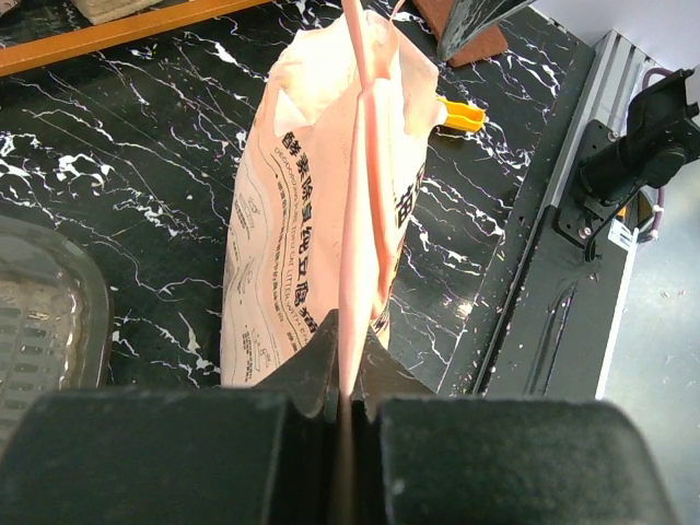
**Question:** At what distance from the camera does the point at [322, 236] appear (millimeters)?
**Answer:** 172

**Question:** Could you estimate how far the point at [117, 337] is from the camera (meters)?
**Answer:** 0.334

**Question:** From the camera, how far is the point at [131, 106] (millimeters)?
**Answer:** 396

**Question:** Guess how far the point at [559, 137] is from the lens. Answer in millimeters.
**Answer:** 562

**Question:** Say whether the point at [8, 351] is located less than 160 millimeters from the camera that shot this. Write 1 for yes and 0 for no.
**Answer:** 0

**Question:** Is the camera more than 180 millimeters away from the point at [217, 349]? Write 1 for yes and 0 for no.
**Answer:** 1

